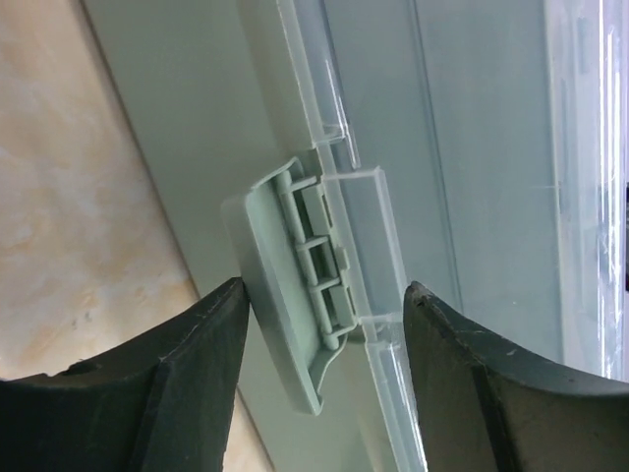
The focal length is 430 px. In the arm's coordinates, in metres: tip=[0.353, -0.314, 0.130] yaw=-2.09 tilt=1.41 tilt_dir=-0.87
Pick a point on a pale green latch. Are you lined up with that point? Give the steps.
Pale green latch: pixel (279, 218)
Where the gripper would land if lowered straight down: (282, 294)
Error right in the image ≈ -0.006 m
Error up in the image ≈ 0.028 m
Image right, in the arm's axes = (cos(yaw), sin(yaw)) = (cos(-2.09), sin(-2.09)) = (-0.496, -0.868)
Image up, in the arm's axes = (-sin(yaw), cos(yaw)) = (0.868, -0.496)
Move = error right · image right + error up · image up = -0.006 · (-0.496, -0.868) + 0.028 · (0.868, -0.496) = (0.027, -0.009) m
Target = tip + move = (0.353, -0.314) + (0.027, -0.009) = (0.380, -0.323) m
Distance to move = √(0.027² + (-0.009)²) = 0.028 m
Lined up (within 0.02 m)? 0.028 ≥ 0.02, so no
